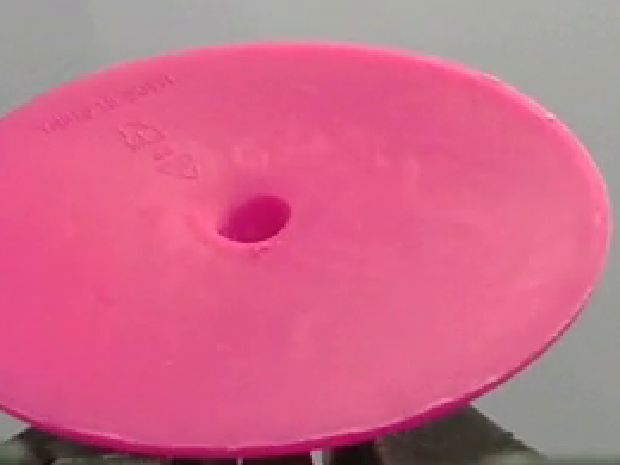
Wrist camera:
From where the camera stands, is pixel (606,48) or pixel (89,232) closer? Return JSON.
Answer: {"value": "pixel (89,232)"}
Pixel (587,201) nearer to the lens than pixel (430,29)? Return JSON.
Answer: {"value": true}
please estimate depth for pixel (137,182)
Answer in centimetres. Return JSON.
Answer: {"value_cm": 10.7}
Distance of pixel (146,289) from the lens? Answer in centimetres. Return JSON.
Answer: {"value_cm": 9.4}
